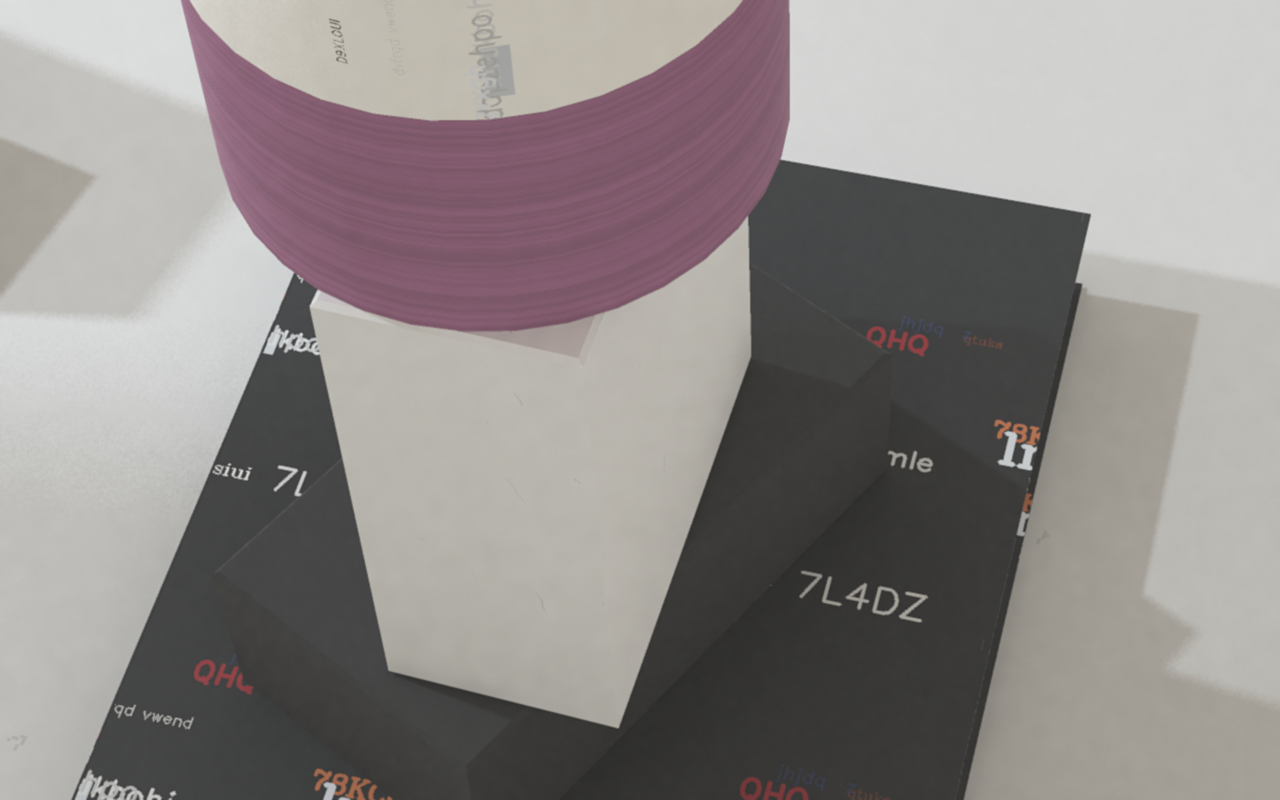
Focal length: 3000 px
Question: What's the camera depth reading for the point at (313, 392) (centimeters)? Roughly is fine.
Answer: 53 centimetres

Question: Camera-wise, the point at (728, 391) or the point at (1260, 198), which is closer?
Answer: The point at (728, 391)

Question: How far does the point at (486, 642) lie from the point of view of this shot (centimeters)? Roughly is fine.
Answer: 44 centimetres

Question: Is the point at (872, 497) nearer than 20 centimetres to the camera or not?
Answer: No

Question: is the point at (1061, 562) closer than 100 centimetres to the camera
Answer: Yes

